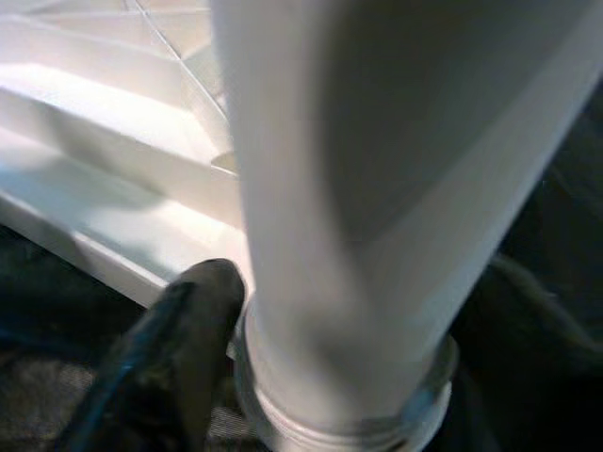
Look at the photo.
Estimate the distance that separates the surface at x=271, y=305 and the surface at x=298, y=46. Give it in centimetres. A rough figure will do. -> roughly 4 cm
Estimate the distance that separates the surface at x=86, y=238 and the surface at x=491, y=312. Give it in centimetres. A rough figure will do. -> roughly 13 cm
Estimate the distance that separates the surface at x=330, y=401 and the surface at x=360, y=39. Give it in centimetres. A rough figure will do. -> roughly 6 cm
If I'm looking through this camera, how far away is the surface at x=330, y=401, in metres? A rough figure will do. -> roughly 0.07 m
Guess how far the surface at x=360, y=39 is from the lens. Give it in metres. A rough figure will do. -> roughly 0.04 m
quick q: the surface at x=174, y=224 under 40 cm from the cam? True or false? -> true
